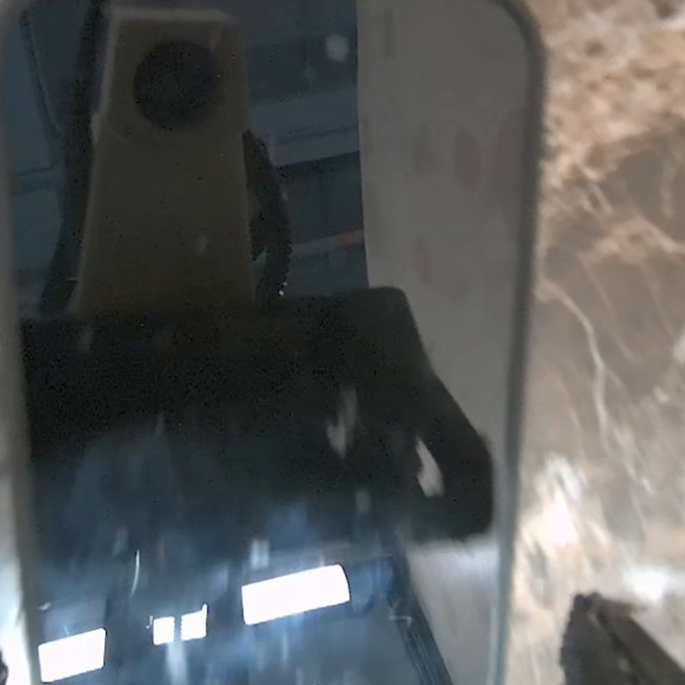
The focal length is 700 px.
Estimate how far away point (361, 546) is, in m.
0.116
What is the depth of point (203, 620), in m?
0.113
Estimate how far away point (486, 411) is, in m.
0.116
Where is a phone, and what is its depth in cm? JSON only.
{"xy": [260, 138], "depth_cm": 10.1}
